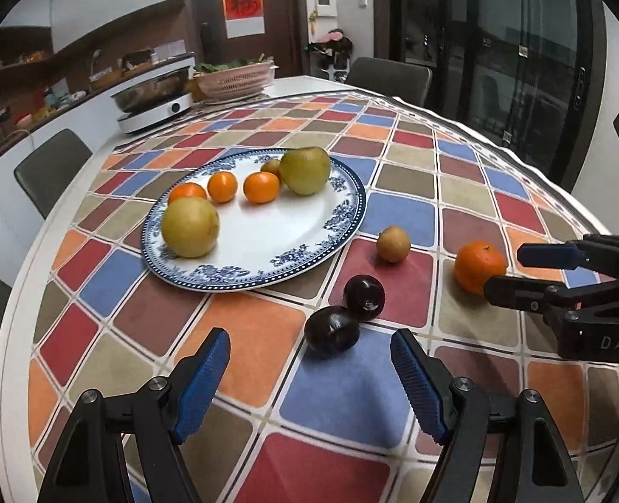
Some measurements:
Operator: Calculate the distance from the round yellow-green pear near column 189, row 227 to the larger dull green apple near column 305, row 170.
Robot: I get 111 millimeters.
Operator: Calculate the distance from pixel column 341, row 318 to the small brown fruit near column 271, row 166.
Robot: I get 183 millimeters.
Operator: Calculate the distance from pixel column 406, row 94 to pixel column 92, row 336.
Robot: I get 843 millimeters.
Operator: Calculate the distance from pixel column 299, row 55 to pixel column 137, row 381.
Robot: I get 2504 millimeters.
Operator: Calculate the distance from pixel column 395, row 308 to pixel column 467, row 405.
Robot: I get 104 millimeters.
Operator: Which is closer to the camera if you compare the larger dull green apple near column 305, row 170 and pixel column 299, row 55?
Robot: The nearer one is the larger dull green apple near column 305, row 170.
